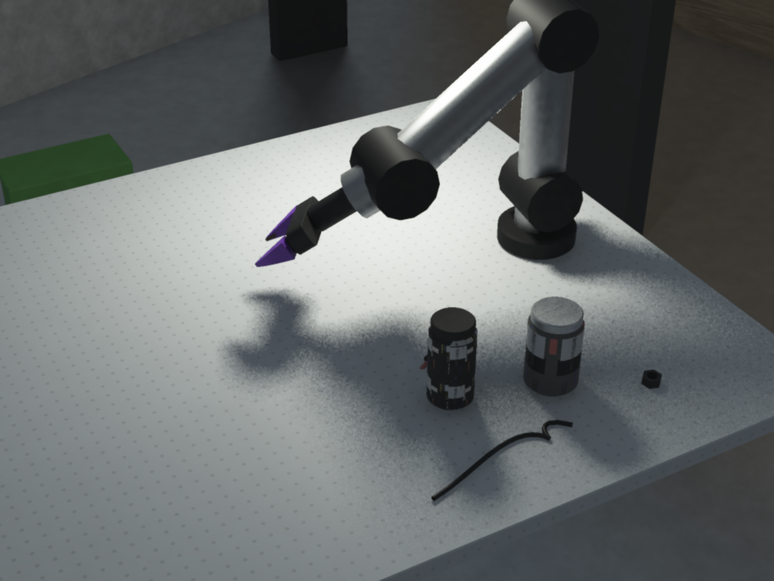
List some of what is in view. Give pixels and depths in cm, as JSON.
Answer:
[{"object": "nut", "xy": [651, 379], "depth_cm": 179.2}]

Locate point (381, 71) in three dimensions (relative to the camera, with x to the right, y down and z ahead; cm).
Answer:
(-2.2, -83.6, 480.8)

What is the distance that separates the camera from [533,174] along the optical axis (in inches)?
79.07

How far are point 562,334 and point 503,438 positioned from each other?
6.41 inches

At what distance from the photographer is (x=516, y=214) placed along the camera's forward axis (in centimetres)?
208.0

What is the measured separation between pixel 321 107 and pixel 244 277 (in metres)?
2.610

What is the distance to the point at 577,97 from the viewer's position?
377.0 cm

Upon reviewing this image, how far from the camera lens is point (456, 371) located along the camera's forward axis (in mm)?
1708

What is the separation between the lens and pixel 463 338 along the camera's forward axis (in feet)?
5.522

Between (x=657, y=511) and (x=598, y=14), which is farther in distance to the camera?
(x=598, y=14)

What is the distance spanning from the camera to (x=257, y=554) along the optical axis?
1531 millimetres

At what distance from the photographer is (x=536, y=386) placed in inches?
69.83

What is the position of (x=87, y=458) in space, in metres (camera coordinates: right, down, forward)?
(-0.398, 0.222, 1.672)

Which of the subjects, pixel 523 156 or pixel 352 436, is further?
pixel 523 156

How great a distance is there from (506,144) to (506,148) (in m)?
0.015

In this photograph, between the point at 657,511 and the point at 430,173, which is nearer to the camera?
the point at 430,173

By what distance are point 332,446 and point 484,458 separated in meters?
0.203

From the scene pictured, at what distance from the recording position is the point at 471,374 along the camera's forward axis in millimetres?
1726
